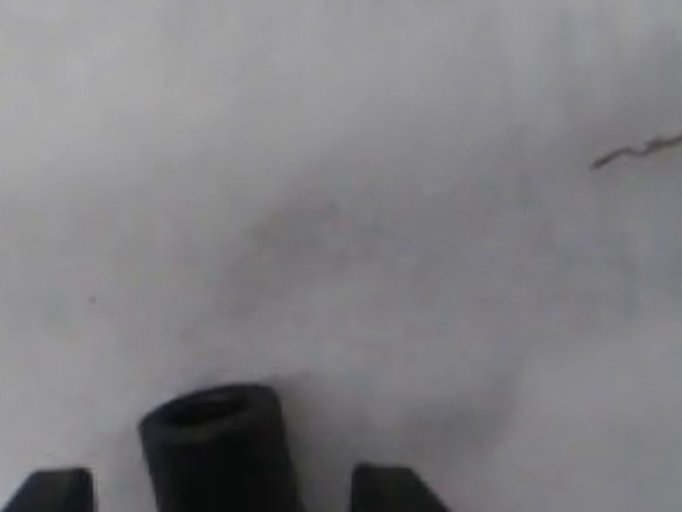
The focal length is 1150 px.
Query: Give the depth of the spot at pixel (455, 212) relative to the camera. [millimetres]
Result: The spot at pixel (455, 212) appears at a camera distance of 151 millimetres.
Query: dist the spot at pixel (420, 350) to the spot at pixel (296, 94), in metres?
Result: From the spot at pixel (420, 350) to the spot at pixel (296, 94) it is 0.037 metres.
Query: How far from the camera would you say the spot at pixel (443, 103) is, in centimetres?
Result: The spot at pixel (443, 103) is at a depth of 14.9 centimetres.
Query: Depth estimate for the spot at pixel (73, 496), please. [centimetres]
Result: The spot at pixel (73, 496) lies at roughly 10.5 centimetres from the camera.
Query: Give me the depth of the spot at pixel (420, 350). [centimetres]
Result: The distance between the lens and the spot at pixel (420, 350) is 15.3 centimetres.
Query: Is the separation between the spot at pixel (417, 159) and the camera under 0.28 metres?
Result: Yes.
